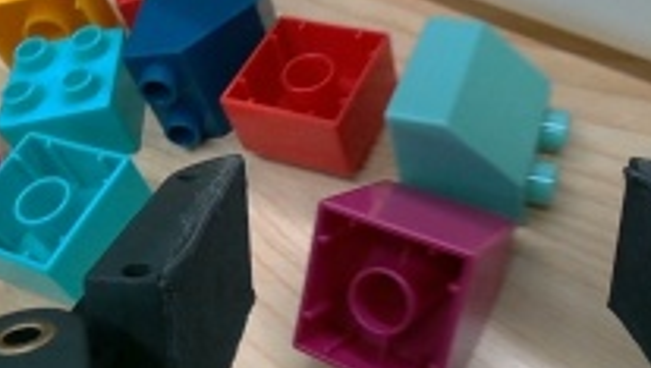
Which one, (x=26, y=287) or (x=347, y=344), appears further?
(x=26, y=287)

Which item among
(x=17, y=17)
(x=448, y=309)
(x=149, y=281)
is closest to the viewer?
(x=149, y=281)

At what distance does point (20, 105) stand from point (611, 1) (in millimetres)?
148

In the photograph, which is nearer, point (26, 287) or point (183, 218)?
point (183, 218)

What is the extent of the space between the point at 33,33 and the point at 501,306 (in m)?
0.155

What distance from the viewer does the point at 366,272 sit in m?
0.128

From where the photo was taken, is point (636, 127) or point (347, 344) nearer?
point (347, 344)

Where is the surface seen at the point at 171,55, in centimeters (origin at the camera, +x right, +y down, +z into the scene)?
(-3.6, -3.1, 16.6)

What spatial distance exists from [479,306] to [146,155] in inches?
4.14

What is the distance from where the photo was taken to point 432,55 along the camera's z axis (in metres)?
0.146

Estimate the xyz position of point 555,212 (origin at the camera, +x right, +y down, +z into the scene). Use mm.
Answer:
(52, 6, 152)

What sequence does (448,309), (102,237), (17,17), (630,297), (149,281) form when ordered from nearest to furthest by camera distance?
(149,281), (630,297), (448,309), (102,237), (17,17)

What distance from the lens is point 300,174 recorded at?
0.574ft

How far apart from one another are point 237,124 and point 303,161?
0.018 meters

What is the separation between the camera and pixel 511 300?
141 millimetres

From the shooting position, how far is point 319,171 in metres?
0.172

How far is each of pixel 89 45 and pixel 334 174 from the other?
0.076 m

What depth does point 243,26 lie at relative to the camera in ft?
0.567

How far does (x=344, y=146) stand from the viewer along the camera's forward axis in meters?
0.158

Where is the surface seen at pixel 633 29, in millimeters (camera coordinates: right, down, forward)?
(73, -37, 157)

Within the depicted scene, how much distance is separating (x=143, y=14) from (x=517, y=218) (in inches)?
4.15

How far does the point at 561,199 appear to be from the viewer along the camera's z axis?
0.153 metres

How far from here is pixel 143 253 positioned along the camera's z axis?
7.6 centimetres
